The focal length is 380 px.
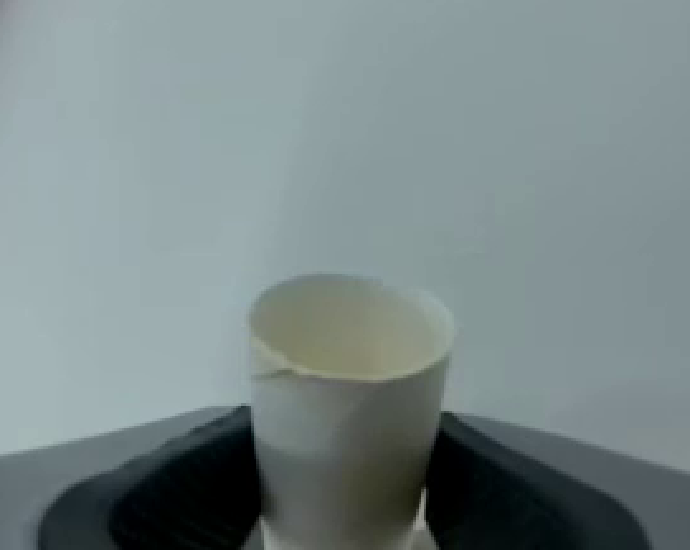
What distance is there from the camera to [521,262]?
0.23 m

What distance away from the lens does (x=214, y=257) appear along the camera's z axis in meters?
0.33

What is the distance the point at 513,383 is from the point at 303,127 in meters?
0.24

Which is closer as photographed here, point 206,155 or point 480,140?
point 480,140

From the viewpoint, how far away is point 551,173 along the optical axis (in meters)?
0.22

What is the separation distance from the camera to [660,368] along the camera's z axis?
0.20 metres

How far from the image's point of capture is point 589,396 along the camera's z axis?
8.57 inches

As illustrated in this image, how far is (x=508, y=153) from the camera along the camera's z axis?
23.0cm

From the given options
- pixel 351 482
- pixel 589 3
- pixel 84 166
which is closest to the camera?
pixel 351 482

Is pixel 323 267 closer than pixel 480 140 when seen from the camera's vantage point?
No

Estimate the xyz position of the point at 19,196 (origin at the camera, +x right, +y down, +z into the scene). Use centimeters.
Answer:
(-55.4, -11.8, 52.6)

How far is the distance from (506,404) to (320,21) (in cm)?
33.1

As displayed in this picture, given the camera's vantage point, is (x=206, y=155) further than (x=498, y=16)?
Yes

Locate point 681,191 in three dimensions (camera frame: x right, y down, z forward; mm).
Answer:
(208, -46, 189)

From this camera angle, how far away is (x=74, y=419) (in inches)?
17.50

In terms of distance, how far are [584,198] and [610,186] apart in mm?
18

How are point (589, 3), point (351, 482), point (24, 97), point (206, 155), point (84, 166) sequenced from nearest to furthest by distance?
1. point (351, 482)
2. point (589, 3)
3. point (206, 155)
4. point (84, 166)
5. point (24, 97)

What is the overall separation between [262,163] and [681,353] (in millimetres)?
334

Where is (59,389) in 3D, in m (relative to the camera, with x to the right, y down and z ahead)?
(-0.393, 0.169, 0.460)

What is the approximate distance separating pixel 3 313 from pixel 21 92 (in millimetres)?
417

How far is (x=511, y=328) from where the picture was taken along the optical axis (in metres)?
0.24

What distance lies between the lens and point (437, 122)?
24.8 cm

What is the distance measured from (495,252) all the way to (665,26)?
19.7 centimetres
